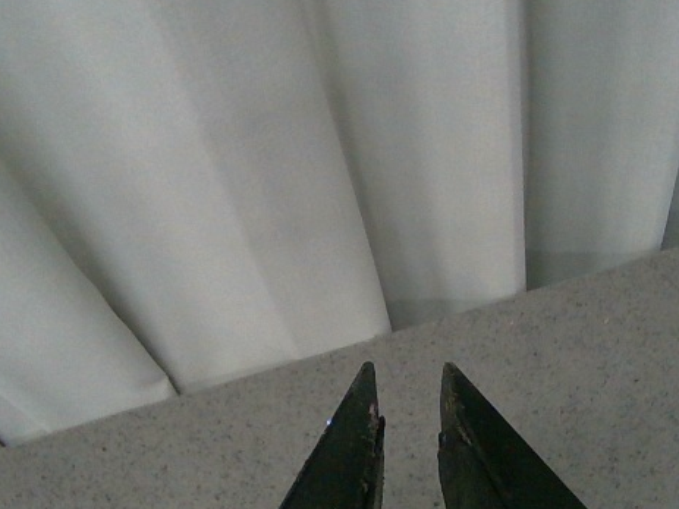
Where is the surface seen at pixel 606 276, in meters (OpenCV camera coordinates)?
(0.193, 0.016, 0.421)

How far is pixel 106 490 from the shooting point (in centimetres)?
38.8

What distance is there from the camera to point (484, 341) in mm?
405

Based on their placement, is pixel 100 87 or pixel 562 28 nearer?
pixel 100 87

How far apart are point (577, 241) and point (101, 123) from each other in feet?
1.175

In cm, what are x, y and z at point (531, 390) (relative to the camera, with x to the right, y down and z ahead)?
(12.3, 8.7, 37.2)

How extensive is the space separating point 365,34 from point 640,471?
28.5 cm

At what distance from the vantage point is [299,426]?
15.36 inches

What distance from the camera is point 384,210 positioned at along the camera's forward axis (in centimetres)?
40.4

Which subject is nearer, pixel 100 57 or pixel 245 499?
pixel 100 57

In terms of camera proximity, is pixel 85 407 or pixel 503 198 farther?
pixel 85 407

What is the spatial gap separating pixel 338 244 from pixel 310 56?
12.2 centimetres

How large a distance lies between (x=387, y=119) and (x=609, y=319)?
20.3 cm

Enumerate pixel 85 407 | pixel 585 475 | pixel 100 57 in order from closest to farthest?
pixel 100 57 < pixel 585 475 < pixel 85 407

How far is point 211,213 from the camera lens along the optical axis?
331 mm

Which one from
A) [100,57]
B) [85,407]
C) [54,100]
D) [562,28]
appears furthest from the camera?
[85,407]

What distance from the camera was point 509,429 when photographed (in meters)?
0.082

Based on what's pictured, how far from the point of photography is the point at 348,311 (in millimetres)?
409

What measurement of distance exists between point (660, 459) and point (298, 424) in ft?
0.715

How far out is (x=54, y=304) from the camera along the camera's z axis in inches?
13.59

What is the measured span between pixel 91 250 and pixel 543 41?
31.2cm

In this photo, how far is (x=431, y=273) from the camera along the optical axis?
0.441 m

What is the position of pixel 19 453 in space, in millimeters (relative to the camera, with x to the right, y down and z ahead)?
(-233, 145, 423)
